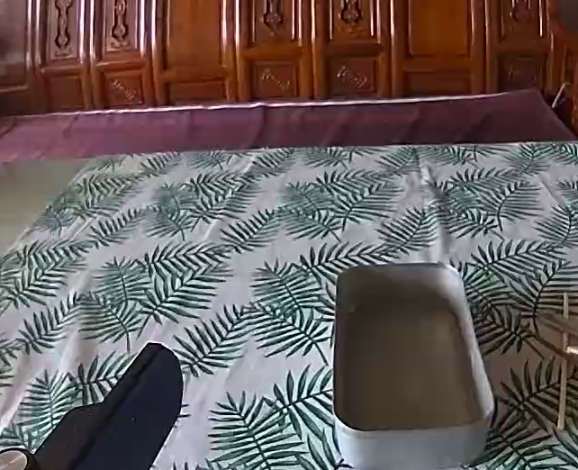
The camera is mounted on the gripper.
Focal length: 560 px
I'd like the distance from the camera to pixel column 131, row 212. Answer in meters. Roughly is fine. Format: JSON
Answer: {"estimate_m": 0.80}
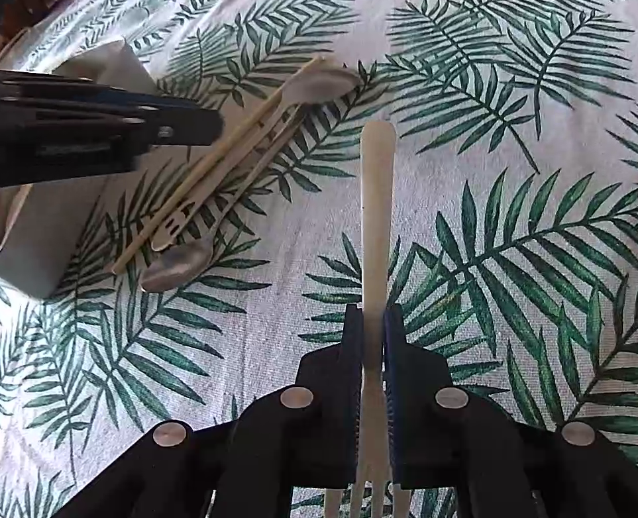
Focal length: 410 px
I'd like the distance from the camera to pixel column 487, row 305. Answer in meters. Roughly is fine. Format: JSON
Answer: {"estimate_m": 0.15}
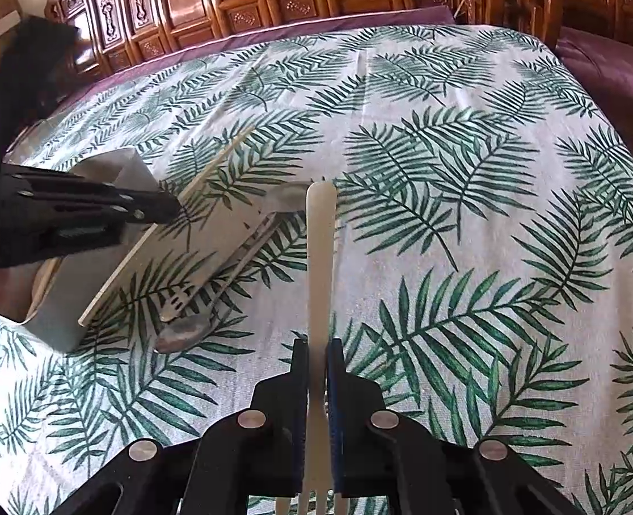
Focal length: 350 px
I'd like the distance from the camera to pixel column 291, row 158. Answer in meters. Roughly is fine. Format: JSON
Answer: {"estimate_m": 0.32}
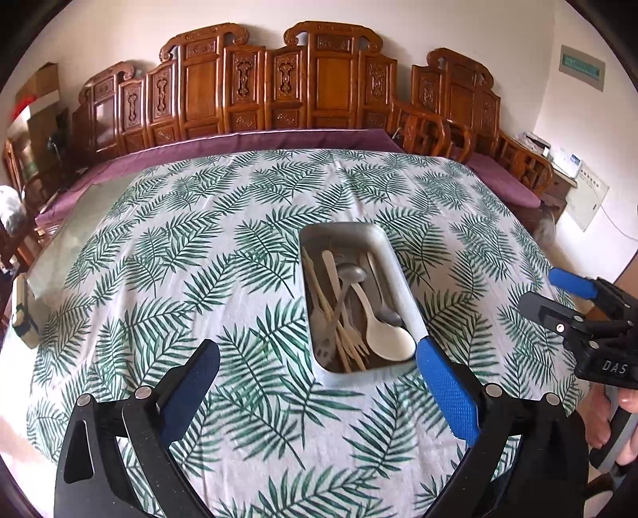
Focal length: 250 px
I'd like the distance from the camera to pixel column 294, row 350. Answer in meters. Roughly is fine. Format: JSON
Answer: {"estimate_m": 0.27}
